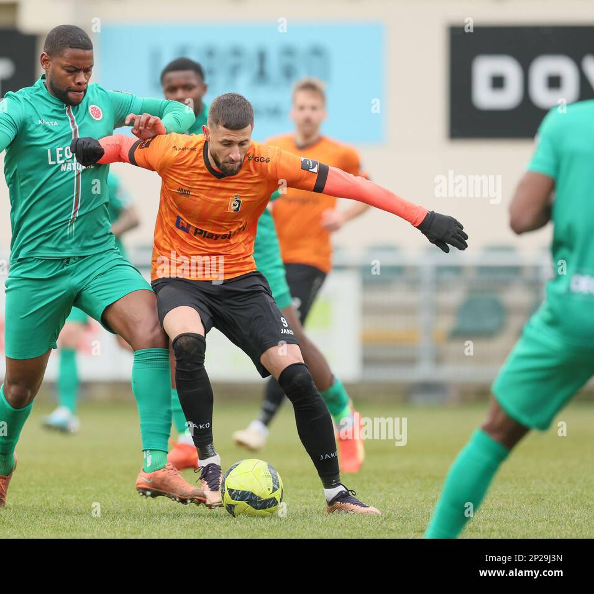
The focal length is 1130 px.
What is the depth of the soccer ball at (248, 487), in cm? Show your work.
Edge pixels: (220, 489), (283, 489)
True size ≈ 31.7 cm
Apparent size = 283 - 220 = 63 px
Distance = focal length · true size / apparent size = 1130 · 31.7 / 63 = 568.6 cm
